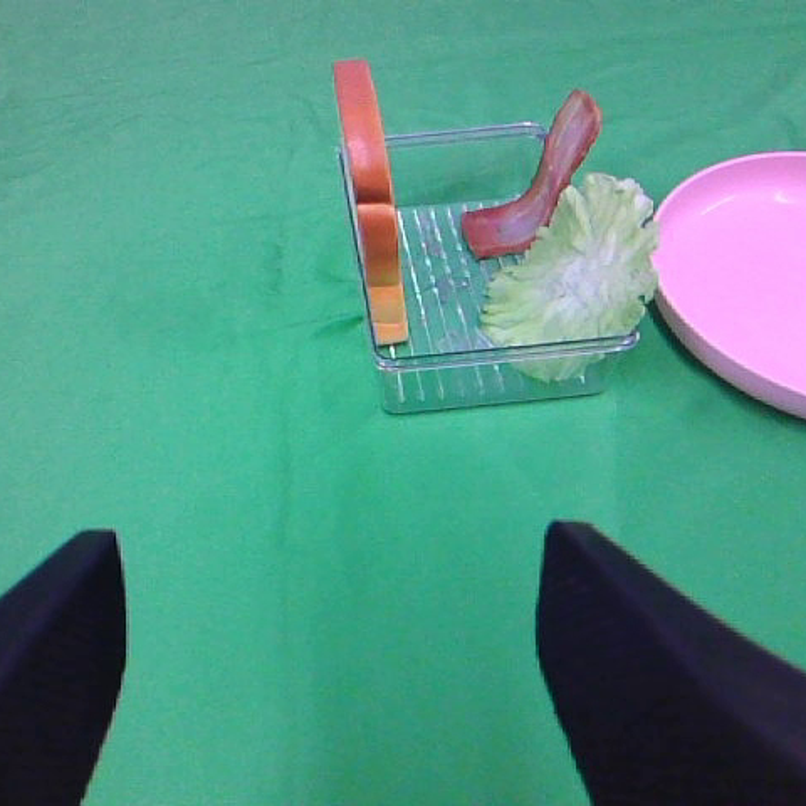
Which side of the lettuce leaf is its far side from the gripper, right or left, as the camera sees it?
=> Right.
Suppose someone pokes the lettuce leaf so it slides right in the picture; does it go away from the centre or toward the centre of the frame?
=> Away from the centre.
